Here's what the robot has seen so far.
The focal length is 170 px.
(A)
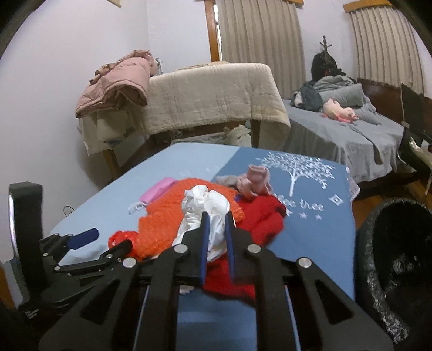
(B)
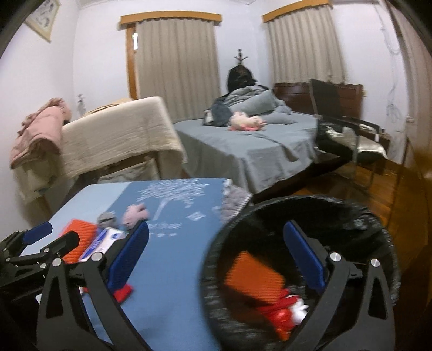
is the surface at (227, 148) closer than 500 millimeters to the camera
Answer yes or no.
No.

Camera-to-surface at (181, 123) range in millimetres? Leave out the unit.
2283

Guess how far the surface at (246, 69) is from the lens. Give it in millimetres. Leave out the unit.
2680

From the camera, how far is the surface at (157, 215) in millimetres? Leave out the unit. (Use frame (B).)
367

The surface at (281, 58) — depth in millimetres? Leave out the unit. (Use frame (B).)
2277

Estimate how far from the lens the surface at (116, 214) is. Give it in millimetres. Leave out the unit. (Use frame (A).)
297

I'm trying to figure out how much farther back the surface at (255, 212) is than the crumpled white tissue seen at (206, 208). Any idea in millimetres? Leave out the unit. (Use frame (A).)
69

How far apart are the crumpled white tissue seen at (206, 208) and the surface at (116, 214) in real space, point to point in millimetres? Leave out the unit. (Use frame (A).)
268

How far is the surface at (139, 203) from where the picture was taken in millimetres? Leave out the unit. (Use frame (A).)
310

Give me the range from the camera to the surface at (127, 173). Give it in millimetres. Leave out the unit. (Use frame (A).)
458

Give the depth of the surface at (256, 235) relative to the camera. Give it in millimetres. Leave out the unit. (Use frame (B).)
315

